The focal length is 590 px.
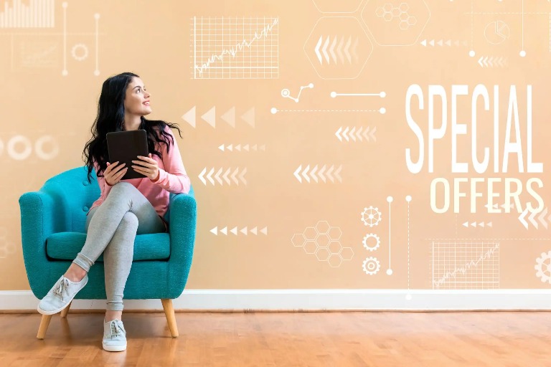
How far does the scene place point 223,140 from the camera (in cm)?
300

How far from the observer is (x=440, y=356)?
82.8 inches

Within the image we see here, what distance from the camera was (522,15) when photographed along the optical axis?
3.06 metres

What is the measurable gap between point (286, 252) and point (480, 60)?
4.63 feet

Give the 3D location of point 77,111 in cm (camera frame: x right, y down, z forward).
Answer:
(-100, -36, 298)

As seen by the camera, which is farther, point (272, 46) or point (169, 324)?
point (272, 46)

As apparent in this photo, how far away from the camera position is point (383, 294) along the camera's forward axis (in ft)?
9.86

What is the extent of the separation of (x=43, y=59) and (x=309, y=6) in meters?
1.37

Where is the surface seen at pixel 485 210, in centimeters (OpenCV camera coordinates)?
(109, 14, 305)

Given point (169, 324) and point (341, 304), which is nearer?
point (169, 324)

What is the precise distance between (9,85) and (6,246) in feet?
2.66

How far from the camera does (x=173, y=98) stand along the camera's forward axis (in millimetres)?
2990

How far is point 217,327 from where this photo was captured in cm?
260

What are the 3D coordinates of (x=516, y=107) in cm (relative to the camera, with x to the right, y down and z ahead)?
(125, -39, 306)

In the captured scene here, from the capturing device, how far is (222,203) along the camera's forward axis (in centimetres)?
301

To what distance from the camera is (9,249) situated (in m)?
2.96

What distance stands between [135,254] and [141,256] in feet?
0.09

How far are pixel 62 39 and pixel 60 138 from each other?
497 millimetres

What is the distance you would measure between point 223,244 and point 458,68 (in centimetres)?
151

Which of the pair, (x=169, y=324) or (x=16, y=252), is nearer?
(x=169, y=324)

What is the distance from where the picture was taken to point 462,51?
304 cm
